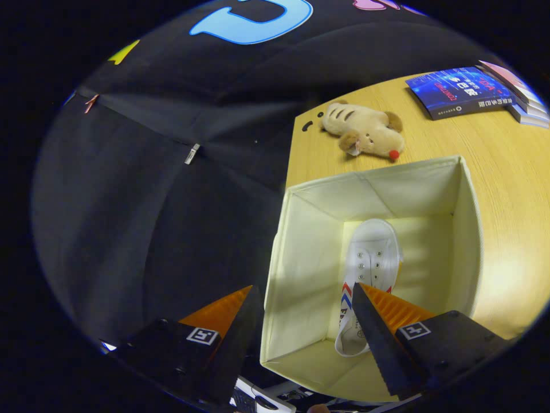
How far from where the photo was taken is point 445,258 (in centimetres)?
17.9

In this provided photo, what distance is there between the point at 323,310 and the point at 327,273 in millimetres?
76

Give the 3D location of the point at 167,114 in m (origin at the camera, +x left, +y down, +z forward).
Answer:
(0.489, -0.452, 0.619)

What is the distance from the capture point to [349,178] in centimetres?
17.8

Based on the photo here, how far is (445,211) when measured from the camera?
7.49 inches

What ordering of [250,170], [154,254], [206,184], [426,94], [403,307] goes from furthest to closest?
[250,170] > [206,184] > [154,254] > [426,94] > [403,307]

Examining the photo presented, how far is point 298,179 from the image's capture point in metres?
0.527

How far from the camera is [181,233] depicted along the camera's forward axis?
0.660 metres

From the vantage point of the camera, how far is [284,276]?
21.3cm

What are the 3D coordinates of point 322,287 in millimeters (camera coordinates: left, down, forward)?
(-70, 147, 264)

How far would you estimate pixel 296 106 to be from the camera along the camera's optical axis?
0.644 metres

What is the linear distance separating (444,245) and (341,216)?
180mm

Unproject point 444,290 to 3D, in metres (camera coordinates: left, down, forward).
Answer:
(-0.239, 0.141, 0.161)

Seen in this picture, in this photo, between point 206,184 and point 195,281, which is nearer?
point 195,281

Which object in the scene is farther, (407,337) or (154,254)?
(154,254)

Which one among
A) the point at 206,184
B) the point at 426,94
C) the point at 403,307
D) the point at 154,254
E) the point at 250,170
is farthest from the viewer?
the point at 250,170

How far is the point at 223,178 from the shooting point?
820 millimetres

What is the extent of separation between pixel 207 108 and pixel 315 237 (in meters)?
0.743

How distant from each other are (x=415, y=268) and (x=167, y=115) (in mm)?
981

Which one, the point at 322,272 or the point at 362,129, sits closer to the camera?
the point at 322,272

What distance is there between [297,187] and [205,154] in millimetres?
699

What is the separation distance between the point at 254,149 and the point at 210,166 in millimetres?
232

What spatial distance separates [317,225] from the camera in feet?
0.876
